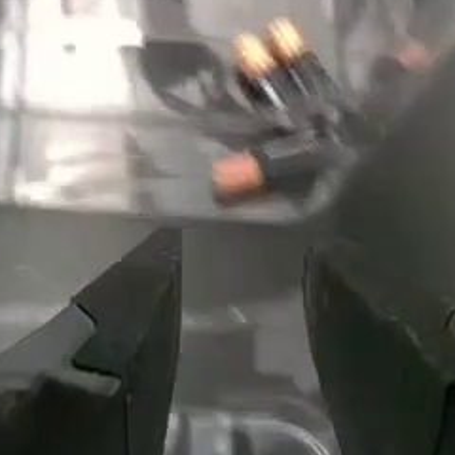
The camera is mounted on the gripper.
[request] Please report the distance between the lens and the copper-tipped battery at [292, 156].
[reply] 263 millimetres
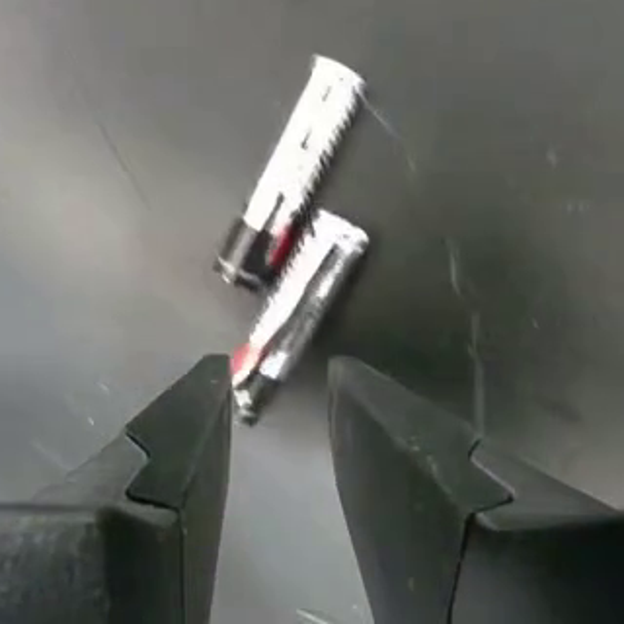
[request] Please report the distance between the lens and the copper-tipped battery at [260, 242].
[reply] 121 millimetres
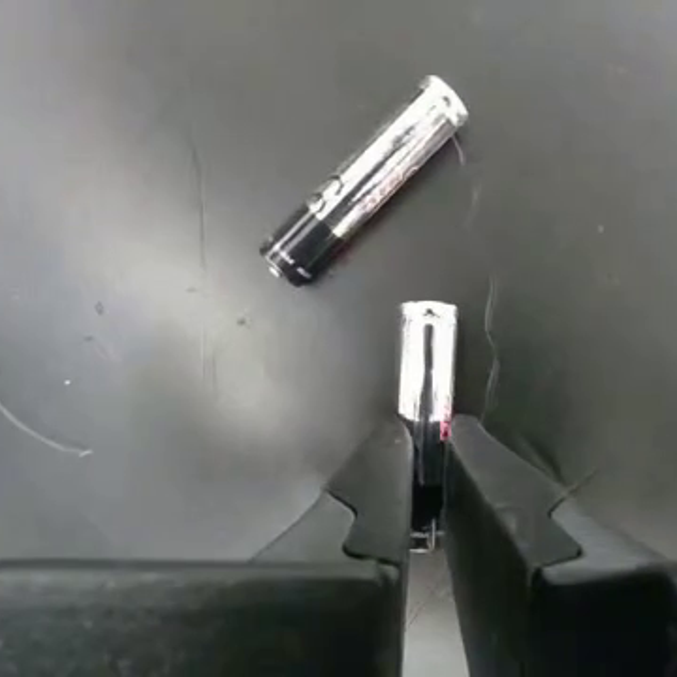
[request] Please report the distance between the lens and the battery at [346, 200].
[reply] 104 millimetres
